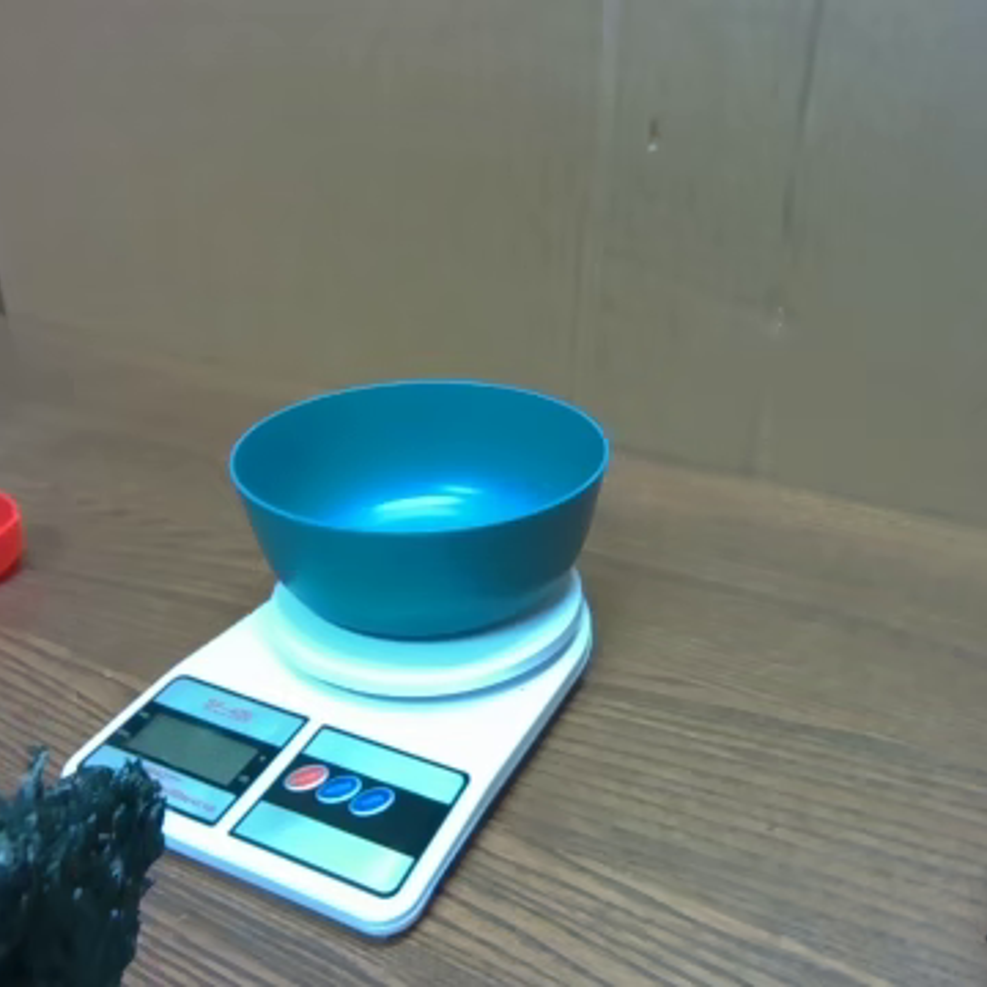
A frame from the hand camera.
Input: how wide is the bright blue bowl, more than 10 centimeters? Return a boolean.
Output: True
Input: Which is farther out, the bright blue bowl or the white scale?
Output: The bright blue bowl.
